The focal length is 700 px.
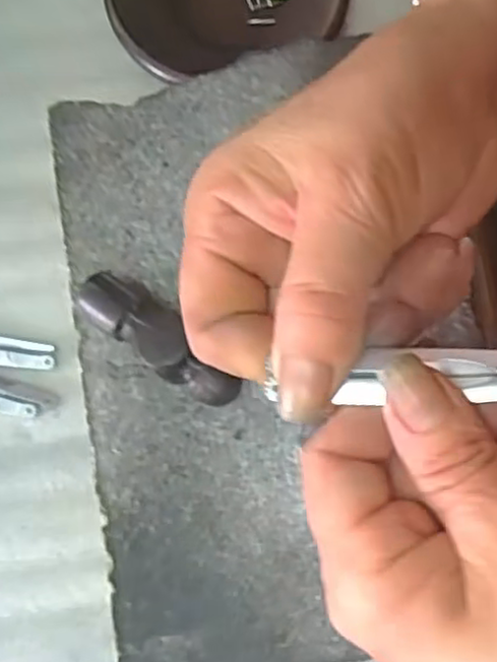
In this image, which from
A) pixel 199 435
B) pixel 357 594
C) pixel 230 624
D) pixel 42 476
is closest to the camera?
pixel 357 594

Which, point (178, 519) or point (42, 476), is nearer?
point (178, 519)

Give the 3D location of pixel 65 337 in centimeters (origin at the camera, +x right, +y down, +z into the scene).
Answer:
(-8.0, 0.7, 33.6)

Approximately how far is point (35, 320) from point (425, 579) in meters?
0.241

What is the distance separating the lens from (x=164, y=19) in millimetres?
371

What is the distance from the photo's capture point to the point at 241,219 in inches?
7.50

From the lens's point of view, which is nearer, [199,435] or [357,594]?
[357,594]

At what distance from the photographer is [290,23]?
1.211 feet

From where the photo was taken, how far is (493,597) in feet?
0.452

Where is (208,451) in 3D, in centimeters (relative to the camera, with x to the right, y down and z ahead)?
(-1.3, 4.6, 25.5)

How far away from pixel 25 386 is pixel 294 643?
170 mm

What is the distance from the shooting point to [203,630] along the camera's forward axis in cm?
23.5

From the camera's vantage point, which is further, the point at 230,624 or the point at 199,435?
the point at 199,435

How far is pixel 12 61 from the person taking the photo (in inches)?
14.84

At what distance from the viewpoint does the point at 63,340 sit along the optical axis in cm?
33.6

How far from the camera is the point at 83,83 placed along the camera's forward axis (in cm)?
37.4

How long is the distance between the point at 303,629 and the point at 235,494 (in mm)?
53

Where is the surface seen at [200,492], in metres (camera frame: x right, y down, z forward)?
(-0.016, 0.060, 0.250)

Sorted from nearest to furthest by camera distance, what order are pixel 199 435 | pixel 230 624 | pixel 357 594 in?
pixel 357 594 → pixel 230 624 → pixel 199 435

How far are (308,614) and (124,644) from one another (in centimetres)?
6.4

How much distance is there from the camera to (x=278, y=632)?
231 mm

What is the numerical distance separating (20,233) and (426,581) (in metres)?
0.269

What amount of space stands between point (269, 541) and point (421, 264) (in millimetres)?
118
